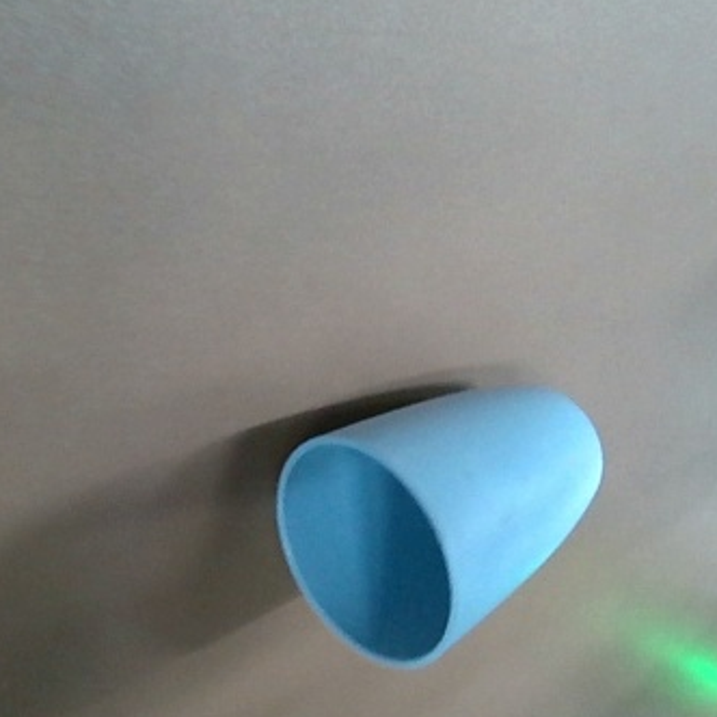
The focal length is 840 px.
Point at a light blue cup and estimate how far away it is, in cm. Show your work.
Position in the image: (363, 528)
Edge pixels: (311, 602), (552, 392)
Span in pixels = √((552 − 311)² + (602 − 392)²) = 320 px
Physical span ≈ 11.4 cm
Distance = focal length × physical span / span in pixels = 840 × 11.4 / 320 = 29.9 cm
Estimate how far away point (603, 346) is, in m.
0.378
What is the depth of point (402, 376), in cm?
30.0
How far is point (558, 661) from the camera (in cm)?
48.8
